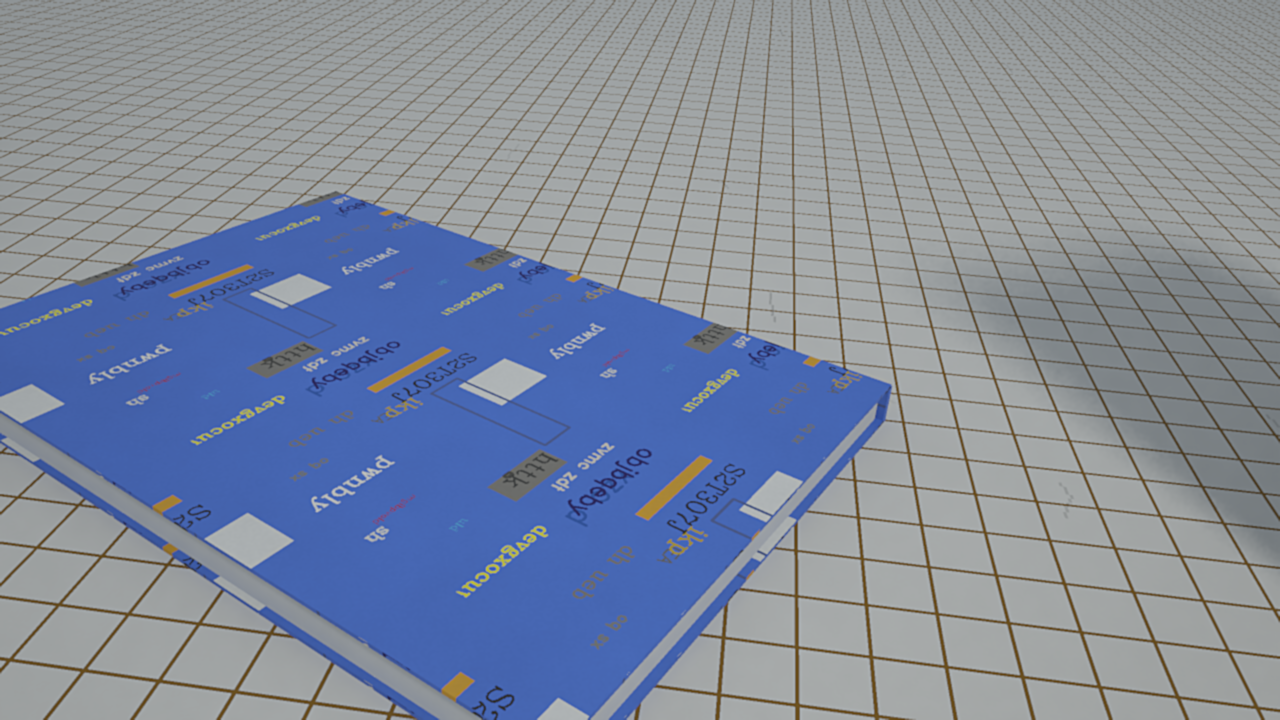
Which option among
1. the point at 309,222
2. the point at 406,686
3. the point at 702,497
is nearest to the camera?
the point at 406,686

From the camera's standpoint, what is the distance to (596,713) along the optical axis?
0.528ft

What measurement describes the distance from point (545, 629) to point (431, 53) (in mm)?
437

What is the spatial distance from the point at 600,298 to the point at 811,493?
8.6cm

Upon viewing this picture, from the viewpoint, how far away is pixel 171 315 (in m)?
0.255

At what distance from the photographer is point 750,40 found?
605 mm

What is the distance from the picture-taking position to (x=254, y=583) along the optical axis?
183mm

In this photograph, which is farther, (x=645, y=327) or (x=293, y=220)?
(x=293, y=220)

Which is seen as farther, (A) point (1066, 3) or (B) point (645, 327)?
(A) point (1066, 3)

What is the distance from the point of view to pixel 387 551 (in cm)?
18.4

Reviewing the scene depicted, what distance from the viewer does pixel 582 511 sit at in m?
0.196

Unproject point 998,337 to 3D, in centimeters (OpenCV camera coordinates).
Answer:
(10.4, -0.7, 29.1)

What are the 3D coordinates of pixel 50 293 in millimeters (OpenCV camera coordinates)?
(-153, -17, 262)

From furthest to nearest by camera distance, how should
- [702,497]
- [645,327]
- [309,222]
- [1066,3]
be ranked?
[1066,3], [309,222], [645,327], [702,497]

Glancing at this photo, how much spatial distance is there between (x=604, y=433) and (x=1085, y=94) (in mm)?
428

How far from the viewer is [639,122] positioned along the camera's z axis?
45.2cm

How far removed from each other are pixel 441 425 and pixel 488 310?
55 millimetres

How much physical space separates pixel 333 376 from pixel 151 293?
0.068 metres

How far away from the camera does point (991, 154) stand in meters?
0.438

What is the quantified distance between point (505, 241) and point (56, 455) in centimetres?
15.5

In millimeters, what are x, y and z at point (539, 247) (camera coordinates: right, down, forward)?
(-33, -37, 330)

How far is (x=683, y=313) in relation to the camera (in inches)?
10.65
